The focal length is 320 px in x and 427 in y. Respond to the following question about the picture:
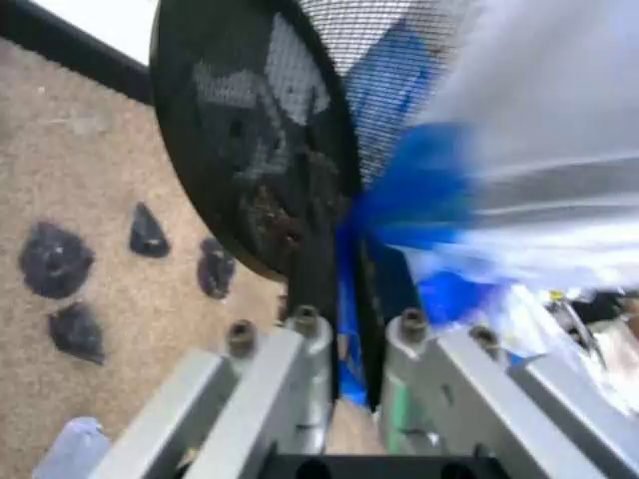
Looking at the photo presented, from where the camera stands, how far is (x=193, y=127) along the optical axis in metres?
0.199

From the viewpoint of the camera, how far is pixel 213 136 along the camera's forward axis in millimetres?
207

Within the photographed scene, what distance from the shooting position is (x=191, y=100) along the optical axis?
199mm

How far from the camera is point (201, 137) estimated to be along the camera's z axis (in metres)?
0.201

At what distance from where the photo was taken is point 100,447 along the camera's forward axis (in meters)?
0.328

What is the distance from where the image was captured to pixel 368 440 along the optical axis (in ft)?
2.251

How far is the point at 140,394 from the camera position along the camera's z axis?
37.1 centimetres

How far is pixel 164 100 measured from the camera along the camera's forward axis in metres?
0.185

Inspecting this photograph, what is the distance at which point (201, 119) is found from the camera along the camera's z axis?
0.203 meters
